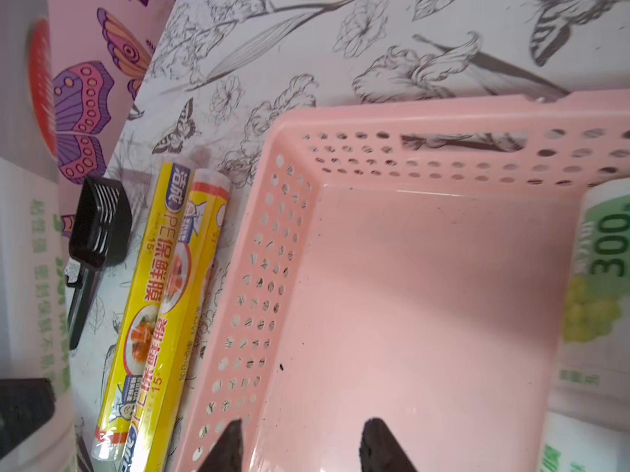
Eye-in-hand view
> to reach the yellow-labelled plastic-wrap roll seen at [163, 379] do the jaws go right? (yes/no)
no
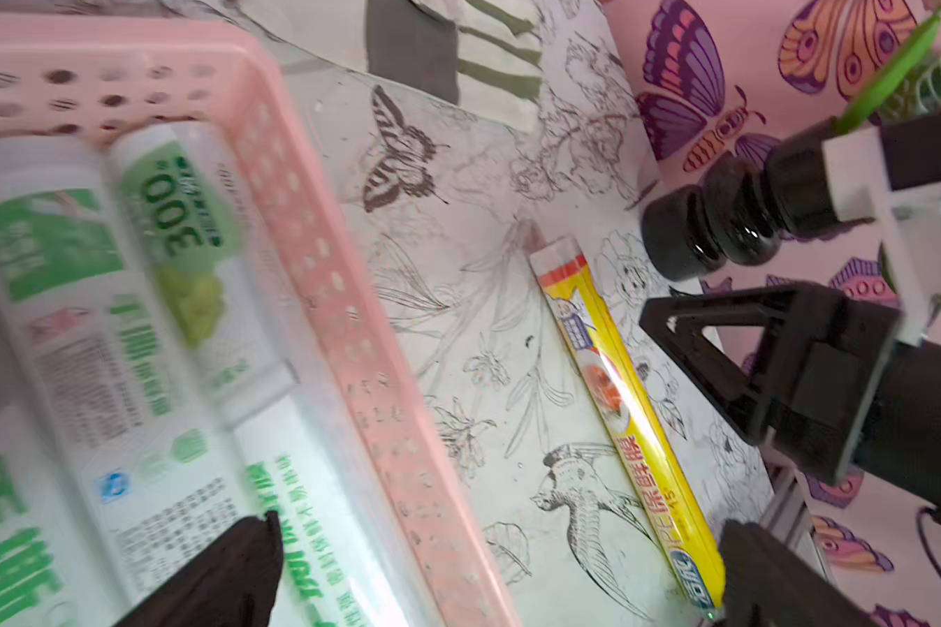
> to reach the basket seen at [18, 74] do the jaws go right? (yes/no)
no
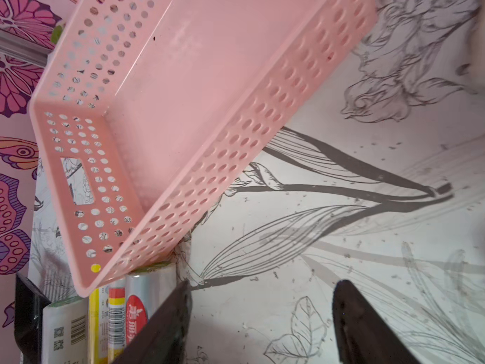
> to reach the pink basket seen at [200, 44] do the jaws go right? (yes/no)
no
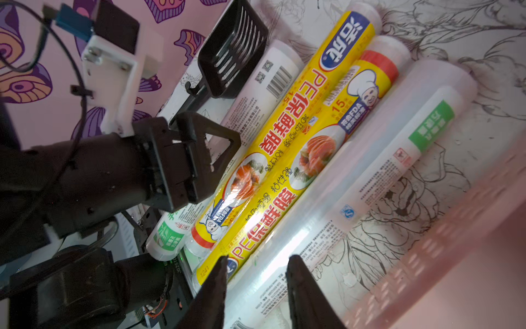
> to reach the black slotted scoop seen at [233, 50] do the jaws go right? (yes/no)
no
